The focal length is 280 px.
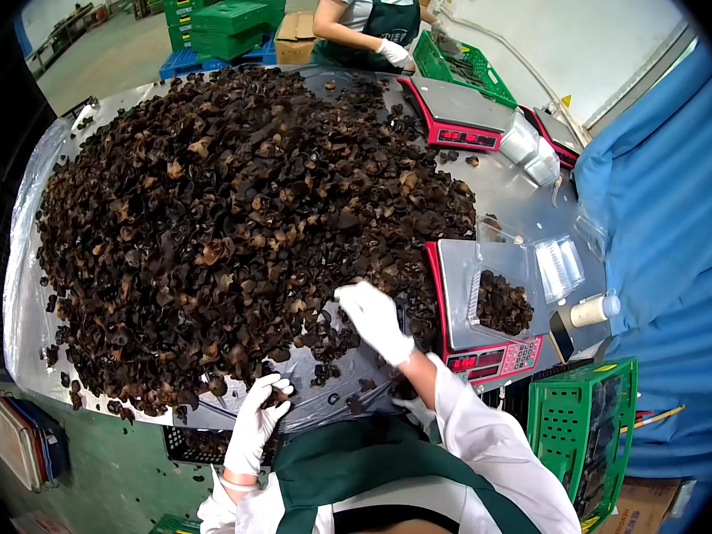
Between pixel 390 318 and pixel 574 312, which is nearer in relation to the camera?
pixel 390 318

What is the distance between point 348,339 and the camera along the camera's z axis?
20.51 inches

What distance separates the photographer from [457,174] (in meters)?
0.75

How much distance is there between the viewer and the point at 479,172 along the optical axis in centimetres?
78.5

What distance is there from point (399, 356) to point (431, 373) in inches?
2.26

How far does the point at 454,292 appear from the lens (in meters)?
0.50

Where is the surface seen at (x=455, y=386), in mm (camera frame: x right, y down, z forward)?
(153, 180, 370)

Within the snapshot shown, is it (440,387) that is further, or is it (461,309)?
(461,309)

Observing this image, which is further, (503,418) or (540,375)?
(540,375)

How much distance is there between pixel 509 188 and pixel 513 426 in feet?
2.55

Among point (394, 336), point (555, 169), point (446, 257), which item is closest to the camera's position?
point (394, 336)

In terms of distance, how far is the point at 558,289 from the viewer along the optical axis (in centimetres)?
67.2

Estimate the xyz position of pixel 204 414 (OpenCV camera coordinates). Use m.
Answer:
(-0.305, 0.297, 0.433)

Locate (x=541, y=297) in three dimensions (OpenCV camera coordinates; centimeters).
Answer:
(44.2, 7.0, 54.0)

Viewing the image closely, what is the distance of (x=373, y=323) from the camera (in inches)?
16.74

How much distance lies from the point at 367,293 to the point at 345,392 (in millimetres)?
217

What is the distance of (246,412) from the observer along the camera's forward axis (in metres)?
0.38

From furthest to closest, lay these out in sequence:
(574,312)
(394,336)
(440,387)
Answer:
(574,312)
(394,336)
(440,387)

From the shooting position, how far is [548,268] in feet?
2.17

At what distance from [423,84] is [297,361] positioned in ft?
2.89

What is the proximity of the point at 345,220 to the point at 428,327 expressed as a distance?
286 mm

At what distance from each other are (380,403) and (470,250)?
14.35 inches

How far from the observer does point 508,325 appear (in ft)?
1.53
